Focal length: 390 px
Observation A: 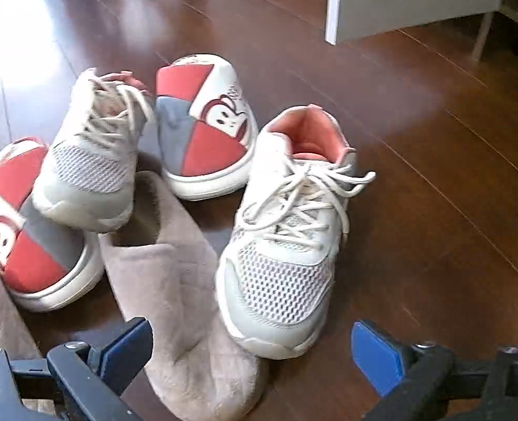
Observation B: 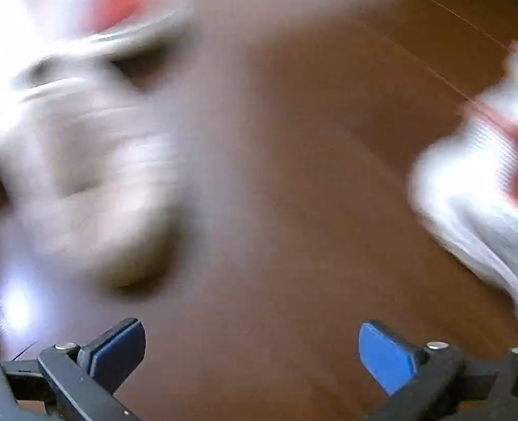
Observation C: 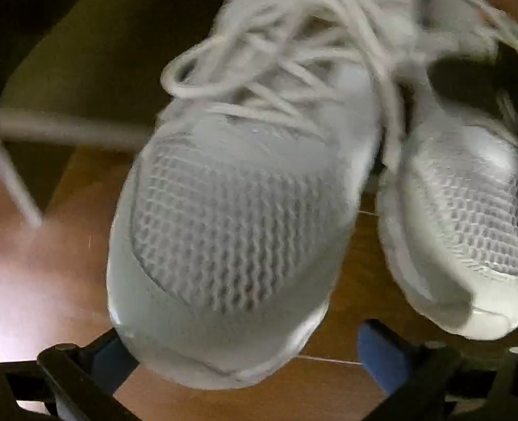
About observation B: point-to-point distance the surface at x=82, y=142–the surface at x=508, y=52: 0.475 m
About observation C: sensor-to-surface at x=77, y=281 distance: 0.293 m
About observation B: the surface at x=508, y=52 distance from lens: 0.384 m
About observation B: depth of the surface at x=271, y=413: 0.213 m
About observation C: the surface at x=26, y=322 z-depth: 0.268 m
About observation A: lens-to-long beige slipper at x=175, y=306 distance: 0.301 m
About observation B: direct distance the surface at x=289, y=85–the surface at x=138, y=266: 0.204 m
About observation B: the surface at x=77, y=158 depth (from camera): 0.246 m
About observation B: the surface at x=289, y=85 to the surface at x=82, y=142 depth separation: 0.087 m
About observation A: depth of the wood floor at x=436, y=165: 0.454 m
